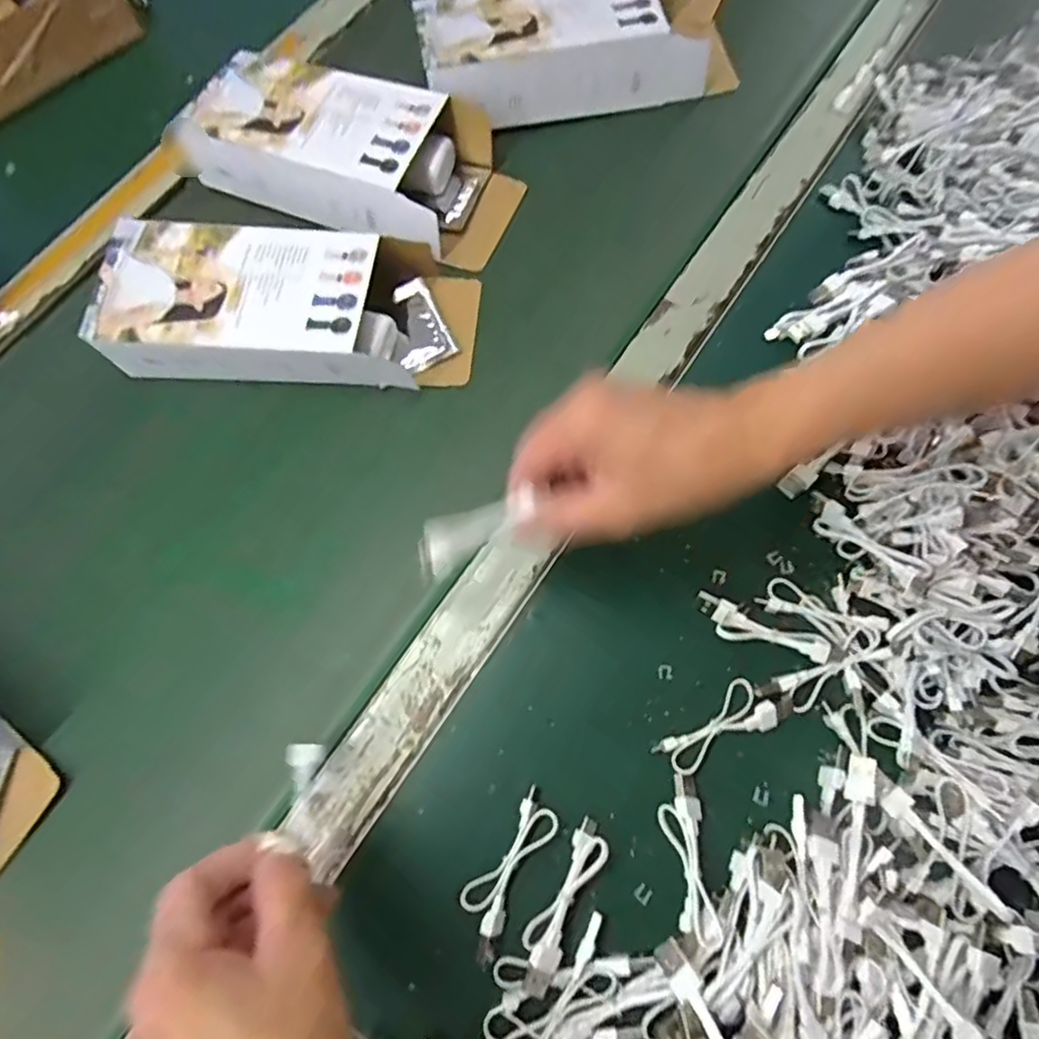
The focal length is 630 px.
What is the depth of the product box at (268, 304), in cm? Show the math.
Endpoints: (79, 324), (462, 346)
Physical span ≈ 27.1 cm
Span in the image = √((462 - 79)² + (346 - 324)²) = 384 px
Distance = focal length · physical span / span in the image = 630 · 27.1 / 384 = 44.5 cm
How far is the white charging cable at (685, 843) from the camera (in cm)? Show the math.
Endpoints: (676, 774), (704, 945)
Physical span ≈ 8.8 cm
Span in the image = √((704 - 676)² + (945 - 774)²) = 173 px
Distance = focal length · physical span / span in the image = 630 · 8.8 / 173 = 32.0 cm
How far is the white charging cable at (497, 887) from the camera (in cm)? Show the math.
Endpoints: (551, 809), (477, 959)
Physical span ≈ 8.6 cm
Span in the image = √((551 - 477)² + (959 - 809)²) = 167 px
Distance = focal length · physical span / span in the image = 630 · 8.6 / 167 = 32.4 cm
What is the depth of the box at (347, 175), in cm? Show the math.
Endpoints: (193, 99), (520, 203)
Physical span ≈ 27.0 cm
Span in the image = √((520 - 193)² + (203 - 99)²) = 343 px
Distance = focal length · physical span / span in the image = 630 · 27.0 / 343 = 49.6 cm
